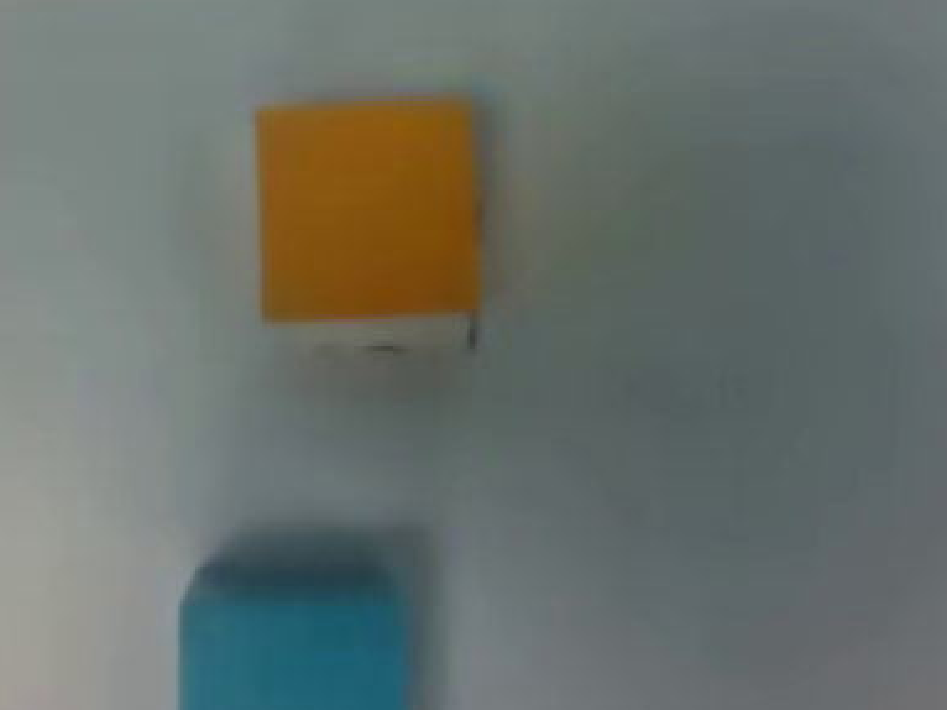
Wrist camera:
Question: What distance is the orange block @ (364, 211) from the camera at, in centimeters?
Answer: 27.6 centimeters.

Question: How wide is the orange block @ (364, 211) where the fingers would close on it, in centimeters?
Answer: I'd estimate 4.1 centimeters.

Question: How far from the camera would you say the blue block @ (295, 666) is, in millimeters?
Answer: Roughly 268 millimeters from the viewpoint.

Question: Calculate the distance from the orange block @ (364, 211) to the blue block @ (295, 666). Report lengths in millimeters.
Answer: Roughly 82 millimeters.

